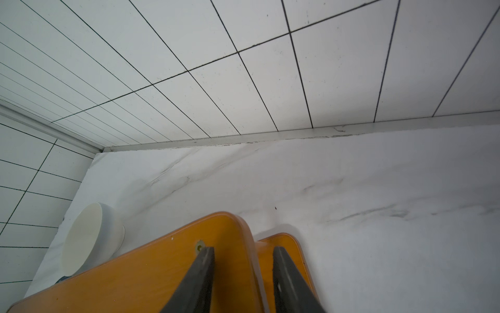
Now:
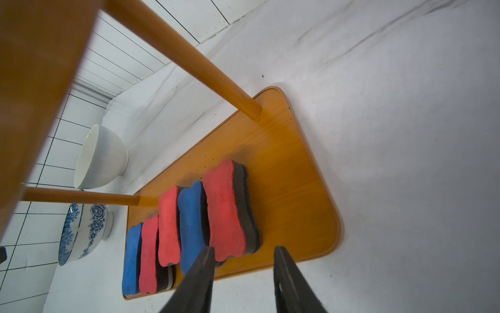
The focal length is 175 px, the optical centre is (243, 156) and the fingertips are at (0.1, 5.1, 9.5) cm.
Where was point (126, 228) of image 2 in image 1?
out of view
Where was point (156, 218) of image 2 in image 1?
out of view
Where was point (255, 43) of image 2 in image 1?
[268, 173]
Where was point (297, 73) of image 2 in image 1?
[305, 219]
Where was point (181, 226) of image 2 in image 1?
out of view
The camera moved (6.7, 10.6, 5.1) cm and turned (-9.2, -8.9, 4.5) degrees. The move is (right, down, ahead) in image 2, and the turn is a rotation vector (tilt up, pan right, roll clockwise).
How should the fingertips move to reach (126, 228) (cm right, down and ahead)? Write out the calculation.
Same point in image 1: out of view, so can't triangulate
Depth ≈ 27.9 cm
Right of the camera ≈ -18.7 cm
Down from the camera ≈ 10.7 cm
From the fingertips = (right, down, depth) − fingertips = (-18.7, 10.7, 27.9) − (0.1, 5.1, 9.5) = (-18.8, 5.6, 18.4) cm
Between the fingers? no
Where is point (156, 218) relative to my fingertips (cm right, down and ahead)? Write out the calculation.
Same point in image 1: out of view, so can't triangulate
Depth ≈ 19.7 cm
Right of the camera ≈ -9.8 cm
Down from the camera ≈ 6.5 cm
From the fingertips = (right, down, depth) − fingertips = (-9.8, 6.5, 19.7) − (0.1, 5.1, 9.5) = (-9.9, 1.4, 10.2) cm
Between the fingers? no
